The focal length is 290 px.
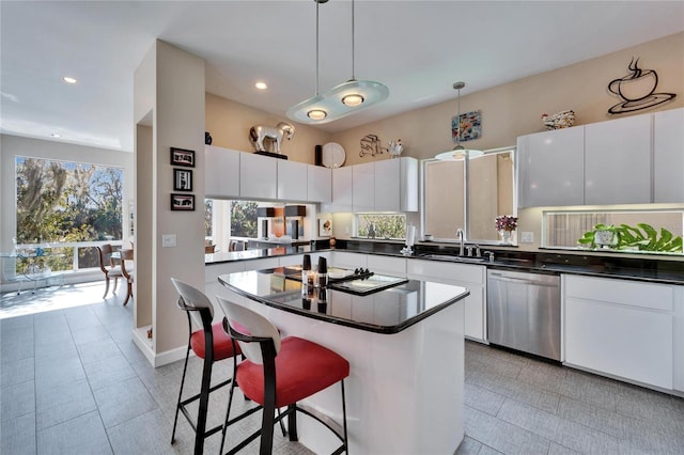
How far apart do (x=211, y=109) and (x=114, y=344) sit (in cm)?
303

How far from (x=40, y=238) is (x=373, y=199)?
672cm

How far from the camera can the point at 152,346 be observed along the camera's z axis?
2854mm

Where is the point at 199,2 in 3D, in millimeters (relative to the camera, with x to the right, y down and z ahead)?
(-1107, -1745, 2236)

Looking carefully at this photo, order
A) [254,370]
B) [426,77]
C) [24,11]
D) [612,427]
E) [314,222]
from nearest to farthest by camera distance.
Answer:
[254,370]
[612,427]
[24,11]
[426,77]
[314,222]

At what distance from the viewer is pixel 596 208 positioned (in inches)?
119

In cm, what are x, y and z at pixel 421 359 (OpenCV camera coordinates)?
(37, 62, 135)

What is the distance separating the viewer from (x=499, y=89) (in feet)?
11.7

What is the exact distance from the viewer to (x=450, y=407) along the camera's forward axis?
1.61 metres

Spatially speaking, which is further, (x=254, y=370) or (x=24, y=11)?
(x=24, y=11)

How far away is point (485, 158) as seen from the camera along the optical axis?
3.82m

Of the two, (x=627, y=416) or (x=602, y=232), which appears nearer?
(x=627, y=416)

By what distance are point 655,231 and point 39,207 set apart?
9.56 metres

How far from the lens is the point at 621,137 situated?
104 inches

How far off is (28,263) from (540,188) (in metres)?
8.73

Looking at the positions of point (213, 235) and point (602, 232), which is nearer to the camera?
point (602, 232)

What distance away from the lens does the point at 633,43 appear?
2732 millimetres

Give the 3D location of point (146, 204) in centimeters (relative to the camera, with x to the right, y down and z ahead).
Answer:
(-225, -26, 332)

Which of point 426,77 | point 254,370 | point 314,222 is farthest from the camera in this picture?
point 314,222

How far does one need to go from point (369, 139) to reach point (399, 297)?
12.5 feet

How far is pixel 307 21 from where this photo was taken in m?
2.45

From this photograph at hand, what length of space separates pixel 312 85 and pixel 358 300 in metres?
3.08

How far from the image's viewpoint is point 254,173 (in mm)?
3873
